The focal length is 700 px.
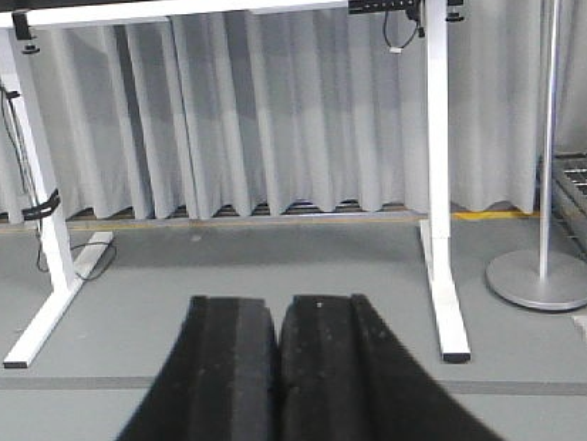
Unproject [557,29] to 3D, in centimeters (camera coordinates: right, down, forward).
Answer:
(58.6, -42.5, 155.6)

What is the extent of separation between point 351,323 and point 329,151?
6.929 feet

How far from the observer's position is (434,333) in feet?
5.597

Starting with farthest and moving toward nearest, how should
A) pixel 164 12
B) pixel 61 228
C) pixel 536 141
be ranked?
pixel 536 141 → pixel 61 228 → pixel 164 12

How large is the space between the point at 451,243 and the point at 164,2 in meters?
1.141

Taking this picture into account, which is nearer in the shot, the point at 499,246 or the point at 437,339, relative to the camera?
the point at 437,339

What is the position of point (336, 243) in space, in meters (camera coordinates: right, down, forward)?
(0.128, 0.070, 2.147)

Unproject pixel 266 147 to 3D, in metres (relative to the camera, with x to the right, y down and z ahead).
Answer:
(-0.084, -0.228, 2.176)

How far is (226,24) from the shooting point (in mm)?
2037

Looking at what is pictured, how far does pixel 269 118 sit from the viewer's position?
2.144 m

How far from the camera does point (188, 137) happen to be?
7.149 ft

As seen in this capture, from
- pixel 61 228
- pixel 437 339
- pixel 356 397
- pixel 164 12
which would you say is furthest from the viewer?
pixel 61 228

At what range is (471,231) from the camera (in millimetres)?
2154

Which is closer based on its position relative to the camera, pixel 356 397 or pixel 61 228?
pixel 356 397

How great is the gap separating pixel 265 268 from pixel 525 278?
0.704m

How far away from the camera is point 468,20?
1.958 meters

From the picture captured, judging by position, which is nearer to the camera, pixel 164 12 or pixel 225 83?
pixel 164 12

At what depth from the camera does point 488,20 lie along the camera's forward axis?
1.969 m

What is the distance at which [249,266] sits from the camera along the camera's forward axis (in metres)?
2.063

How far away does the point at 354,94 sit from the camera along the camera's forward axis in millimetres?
2106

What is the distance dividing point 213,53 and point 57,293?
819 millimetres

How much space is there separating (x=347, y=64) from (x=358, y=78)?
5.4 centimetres

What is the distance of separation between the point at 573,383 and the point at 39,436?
1.110 metres
